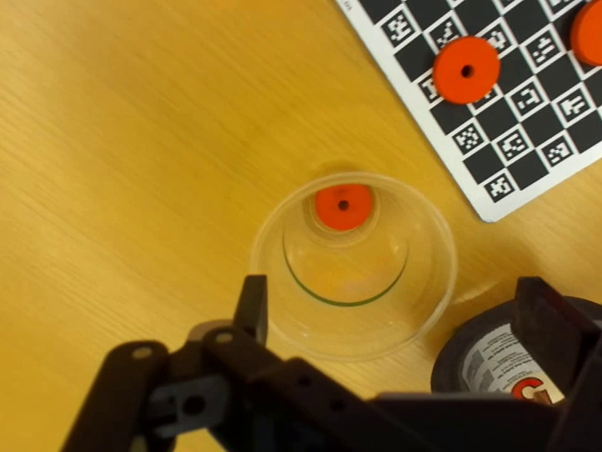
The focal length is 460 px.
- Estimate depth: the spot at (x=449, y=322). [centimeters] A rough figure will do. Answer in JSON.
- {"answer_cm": 35}
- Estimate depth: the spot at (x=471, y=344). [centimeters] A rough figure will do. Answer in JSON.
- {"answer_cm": 32}
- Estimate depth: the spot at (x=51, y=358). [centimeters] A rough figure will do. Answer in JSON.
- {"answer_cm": 36}
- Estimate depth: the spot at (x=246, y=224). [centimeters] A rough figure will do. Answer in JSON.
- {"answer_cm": 32}
